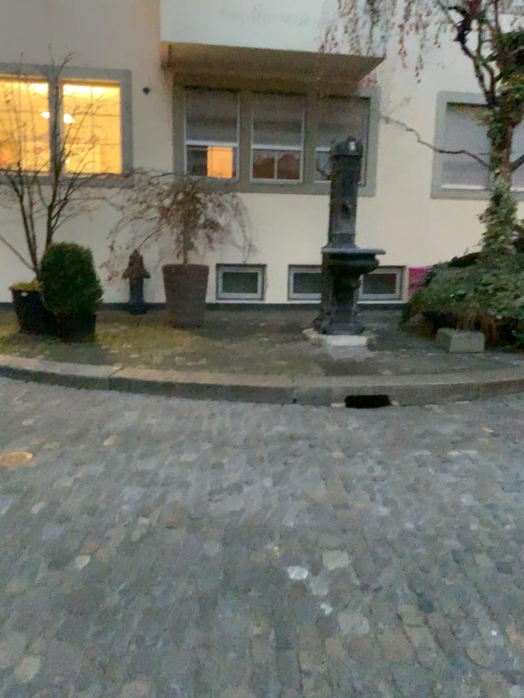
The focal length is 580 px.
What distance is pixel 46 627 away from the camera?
185 cm

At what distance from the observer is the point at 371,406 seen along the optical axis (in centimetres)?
470

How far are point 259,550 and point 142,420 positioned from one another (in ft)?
6.10

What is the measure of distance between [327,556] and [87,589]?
927mm

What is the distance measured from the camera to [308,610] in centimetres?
199

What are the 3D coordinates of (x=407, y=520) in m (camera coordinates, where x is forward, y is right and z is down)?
(2.65, 0.67, 0.82)

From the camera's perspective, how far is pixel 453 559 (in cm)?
235

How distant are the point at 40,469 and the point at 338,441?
1806 millimetres

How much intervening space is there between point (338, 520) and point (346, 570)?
15.6 inches

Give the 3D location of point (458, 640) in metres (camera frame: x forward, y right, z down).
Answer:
(1.86, 0.64, 0.97)

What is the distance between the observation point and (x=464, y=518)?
2703mm

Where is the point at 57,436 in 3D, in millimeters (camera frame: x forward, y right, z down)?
(3568, -1256, 586)

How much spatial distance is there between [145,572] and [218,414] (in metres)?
2.11

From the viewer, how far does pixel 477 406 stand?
4.75m

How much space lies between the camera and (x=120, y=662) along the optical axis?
5.58 ft

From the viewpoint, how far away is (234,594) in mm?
2055

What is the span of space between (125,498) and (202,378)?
2.23 meters

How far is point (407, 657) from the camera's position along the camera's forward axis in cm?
178
